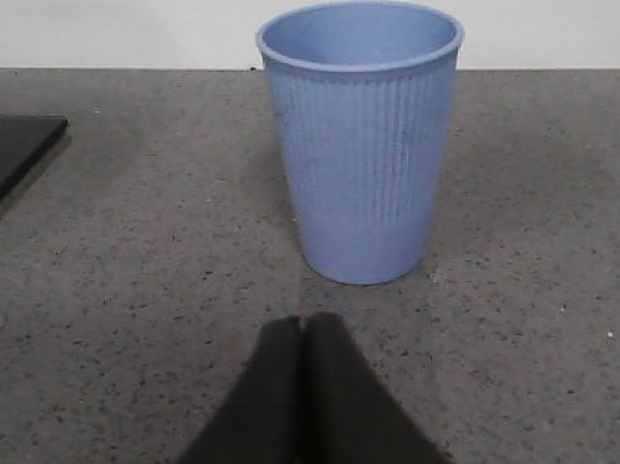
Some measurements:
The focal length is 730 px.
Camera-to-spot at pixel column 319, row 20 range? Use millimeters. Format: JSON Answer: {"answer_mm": 319}
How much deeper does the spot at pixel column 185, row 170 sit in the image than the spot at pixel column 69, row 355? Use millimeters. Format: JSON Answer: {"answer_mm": 124}
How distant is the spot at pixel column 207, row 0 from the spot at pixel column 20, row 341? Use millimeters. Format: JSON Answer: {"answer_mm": 304}
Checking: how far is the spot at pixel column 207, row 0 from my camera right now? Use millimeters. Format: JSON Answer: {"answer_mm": 520}
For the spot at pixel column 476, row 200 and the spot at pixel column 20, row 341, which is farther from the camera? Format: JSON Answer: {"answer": "spot at pixel column 476, row 200"}
